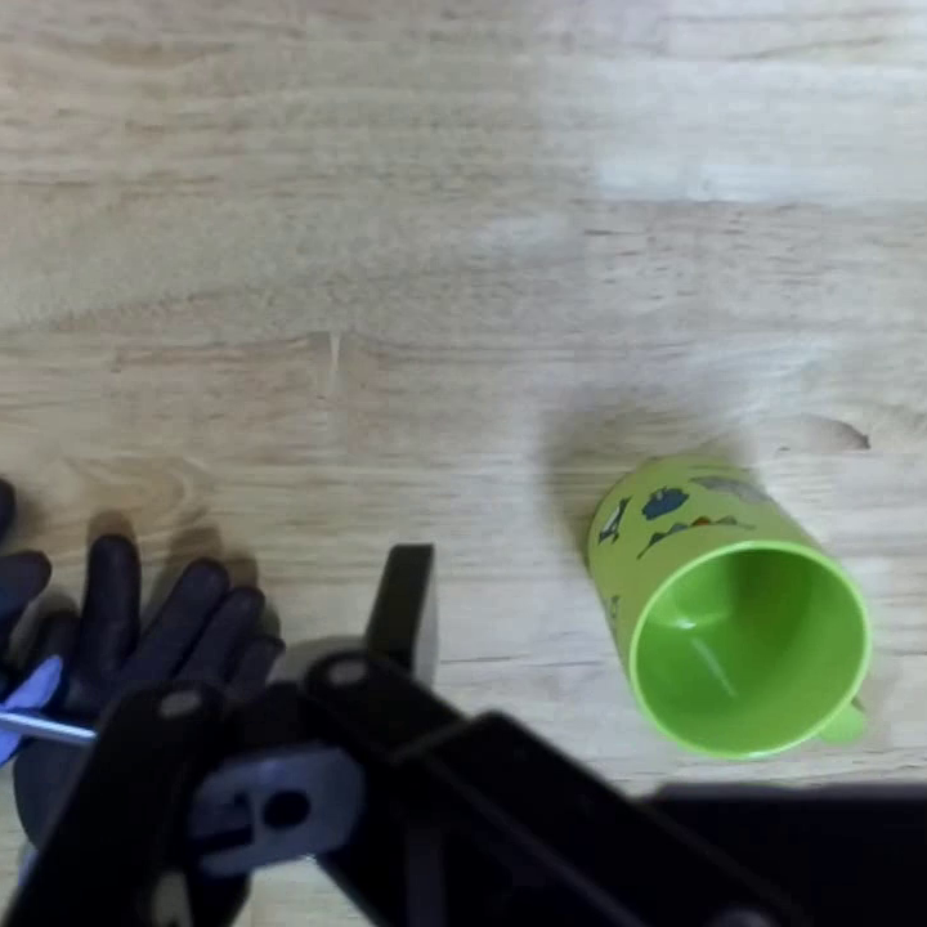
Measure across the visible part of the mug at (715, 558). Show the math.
True size ≈ 12.1 cm
Endpoints: (677, 454), (785, 750)
Size in pixels = √((785 - 677)² + (750 - 454)²) = 315 px
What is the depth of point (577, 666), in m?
0.427
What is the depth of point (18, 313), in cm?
35.7
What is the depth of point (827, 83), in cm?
35.6
